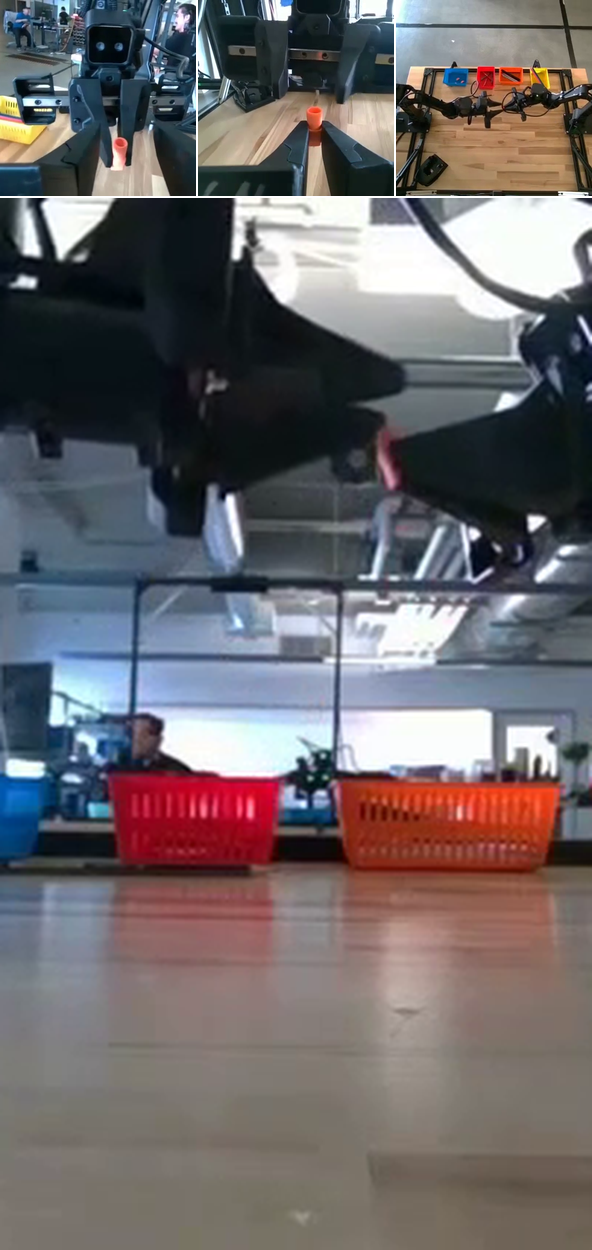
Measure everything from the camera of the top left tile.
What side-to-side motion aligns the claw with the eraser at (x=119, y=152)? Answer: 6mm to the left
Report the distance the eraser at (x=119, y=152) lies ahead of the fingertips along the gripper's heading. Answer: 6mm
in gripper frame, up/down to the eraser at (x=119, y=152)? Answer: 21mm down
